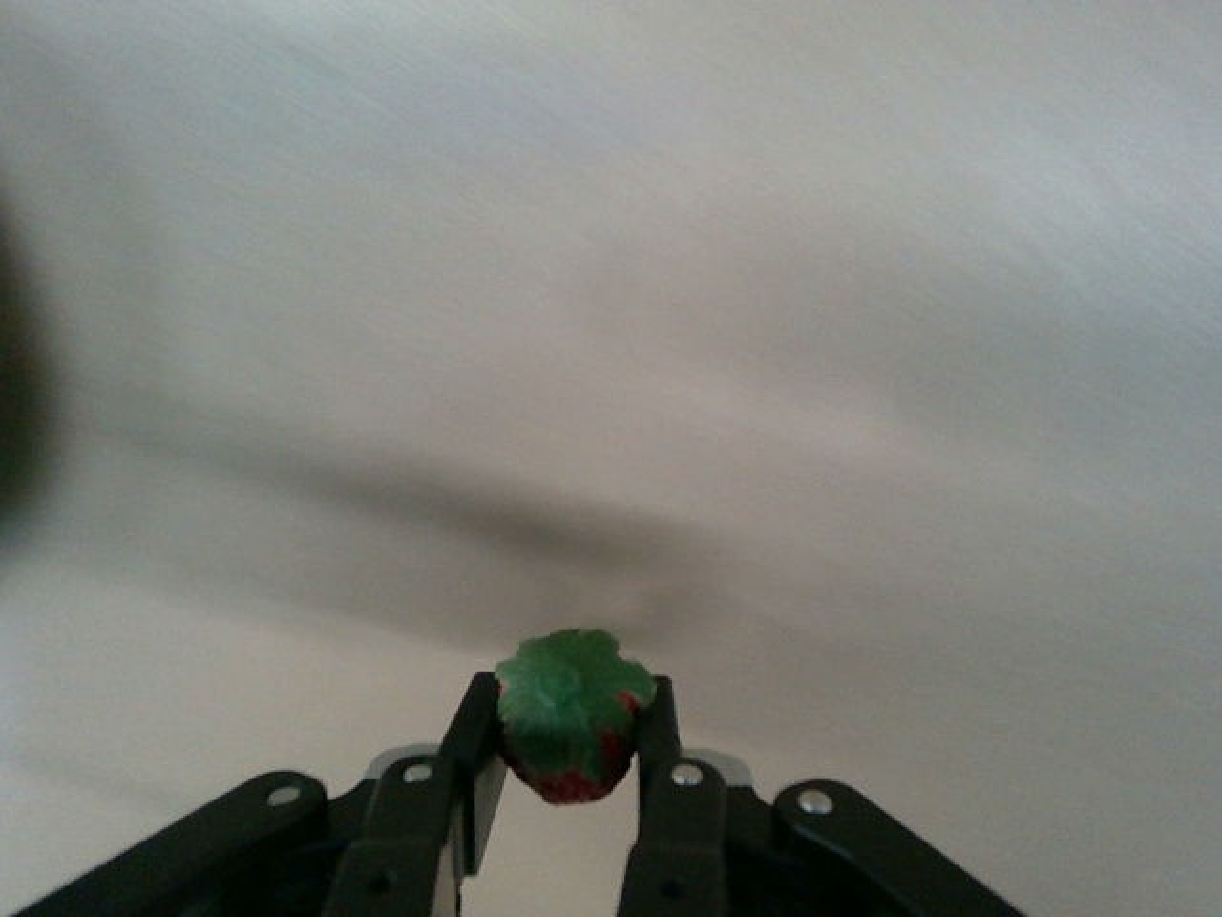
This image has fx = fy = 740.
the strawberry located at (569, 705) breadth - 0.026 m
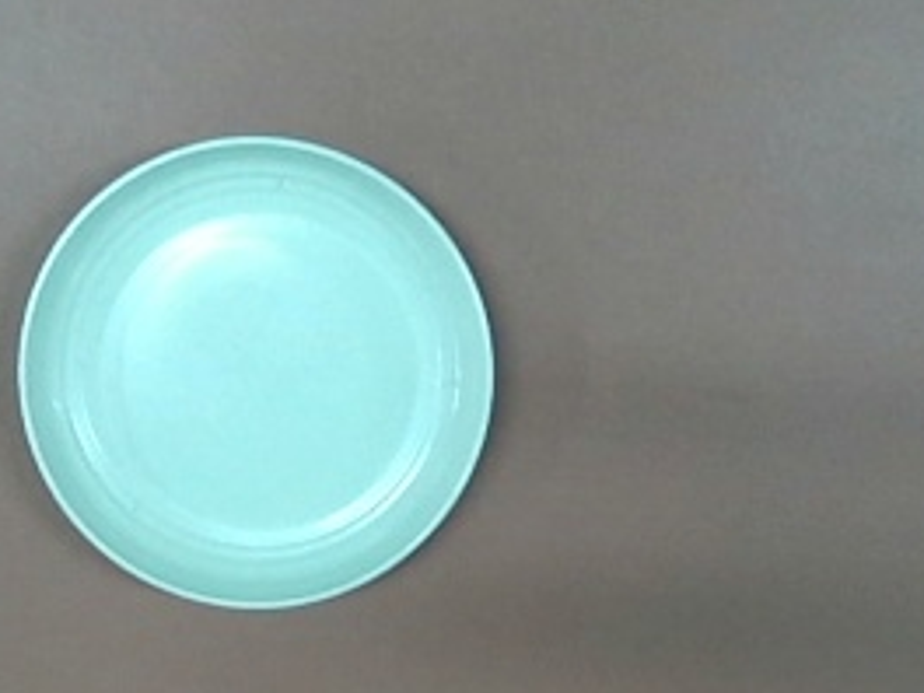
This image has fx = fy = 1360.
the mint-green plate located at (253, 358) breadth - 0.198 m
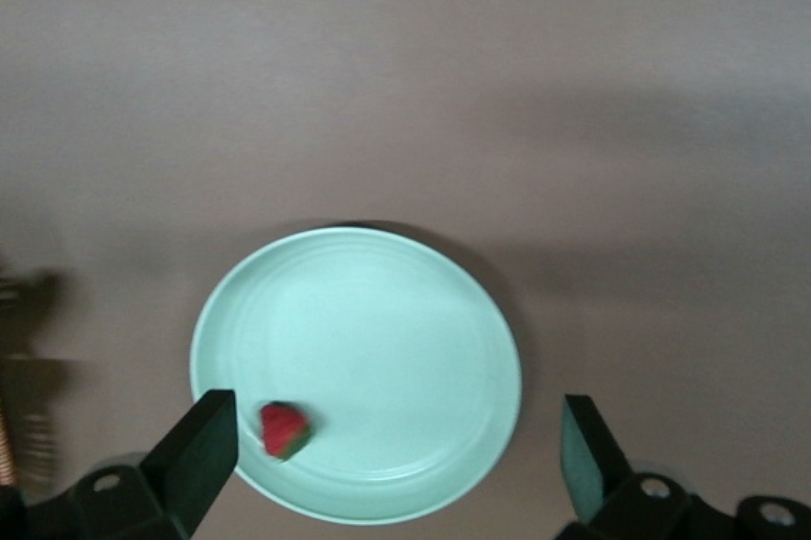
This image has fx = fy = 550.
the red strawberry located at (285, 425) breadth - 0.030 m
